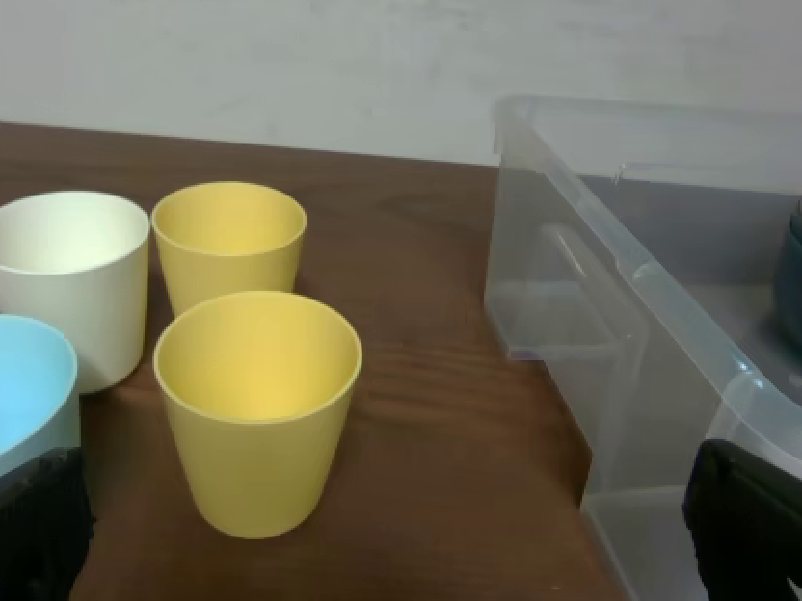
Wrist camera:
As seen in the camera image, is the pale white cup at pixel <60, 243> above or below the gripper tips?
above
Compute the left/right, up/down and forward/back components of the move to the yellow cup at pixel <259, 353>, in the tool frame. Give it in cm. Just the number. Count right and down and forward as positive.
(-5.1, 8.6, 15.5)
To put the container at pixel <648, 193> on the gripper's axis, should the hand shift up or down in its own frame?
down
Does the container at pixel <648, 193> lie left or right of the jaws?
right
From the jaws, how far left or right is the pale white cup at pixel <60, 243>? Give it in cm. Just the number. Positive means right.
-16.4
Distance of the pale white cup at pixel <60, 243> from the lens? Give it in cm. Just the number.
32.5
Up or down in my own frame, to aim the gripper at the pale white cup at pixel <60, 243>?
down
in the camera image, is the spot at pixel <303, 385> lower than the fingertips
no
